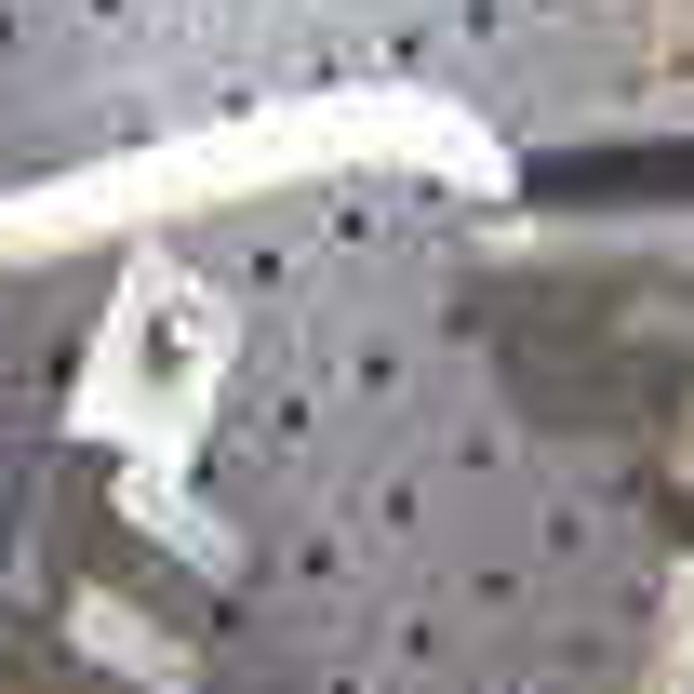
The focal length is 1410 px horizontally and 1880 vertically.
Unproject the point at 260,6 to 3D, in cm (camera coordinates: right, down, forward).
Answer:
(-1.8, -5.3, 28.7)

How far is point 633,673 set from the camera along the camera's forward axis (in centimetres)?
37.1

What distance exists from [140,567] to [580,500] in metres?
0.133

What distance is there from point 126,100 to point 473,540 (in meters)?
0.119

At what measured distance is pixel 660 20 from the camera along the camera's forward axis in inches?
14.69

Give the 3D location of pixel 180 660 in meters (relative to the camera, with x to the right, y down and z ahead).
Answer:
(-0.029, 0.042, 0.246)

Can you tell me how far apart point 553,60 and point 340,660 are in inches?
4.89

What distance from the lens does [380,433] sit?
0.310m

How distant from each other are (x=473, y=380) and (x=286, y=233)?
0.060 m

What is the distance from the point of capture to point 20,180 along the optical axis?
0.830 feet

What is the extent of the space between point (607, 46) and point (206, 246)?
13.1cm

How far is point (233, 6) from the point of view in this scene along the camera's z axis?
0.283 m

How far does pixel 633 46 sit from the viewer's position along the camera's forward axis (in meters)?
0.365

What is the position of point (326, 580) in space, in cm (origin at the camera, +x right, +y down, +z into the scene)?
(-0.4, 3.8, 30.2)

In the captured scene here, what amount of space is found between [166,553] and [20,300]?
0.045 m

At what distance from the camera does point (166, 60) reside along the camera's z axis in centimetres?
27.3

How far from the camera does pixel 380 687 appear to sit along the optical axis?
31.3cm

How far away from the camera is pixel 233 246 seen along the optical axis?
285mm
